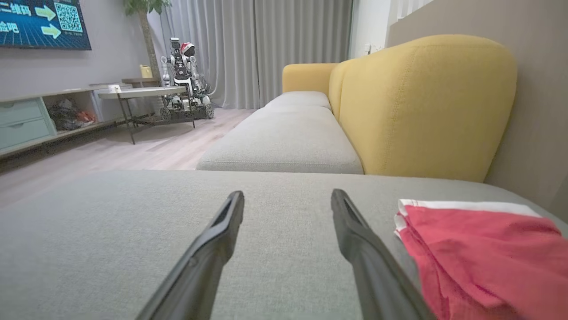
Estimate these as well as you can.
[request] What is the direct line distance between the spot at (247, 51) and the spot at (368, 43) (m)?
[reply] about 2.16 metres
[request] Compare the depth of the spot at (247, 51) and the spot at (517, 226); which is closer to the camera?
[reply] the spot at (517, 226)
[request] The spot at (199, 14) is how far from the camera (m)?
[reply] about 3.45 metres
[request] Between the spot at (65, 94) and the spot at (54, 221), which is further from where the shot was taken?
[reply] the spot at (65, 94)
[request] Distance between the spot at (199, 14) and the spot at (54, 221) please
Give it in m.
[reply] about 4.22 metres
[request] How much depth separates the spot at (383, 30) from the spot at (368, 43) (m)?
[reply] about 0.48 metres
